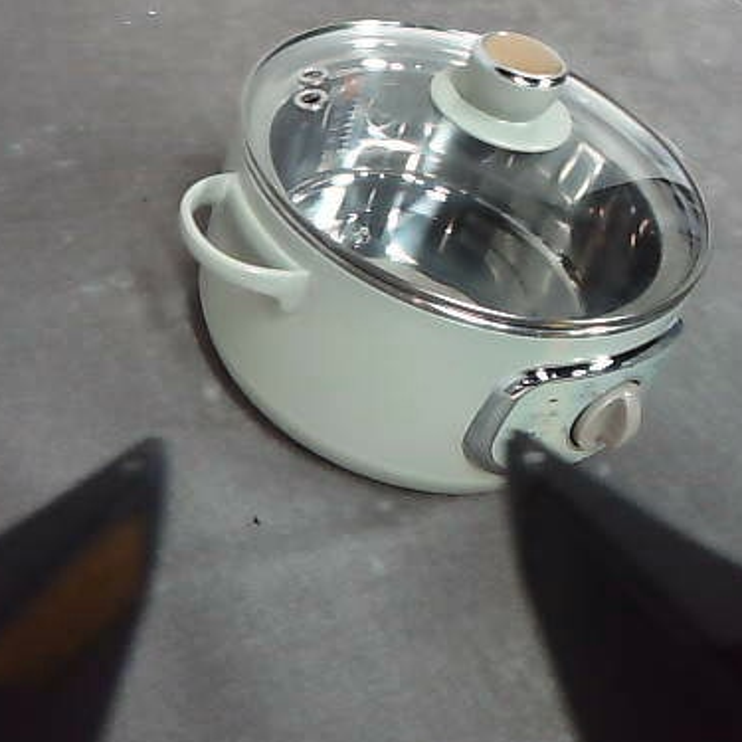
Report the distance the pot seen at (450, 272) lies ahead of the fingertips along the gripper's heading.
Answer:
39.2 centimeters forward.
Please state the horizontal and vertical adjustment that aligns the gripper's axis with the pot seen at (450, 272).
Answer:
Move the gripper 6.9 centimeters right and 11.1 centimeters down.
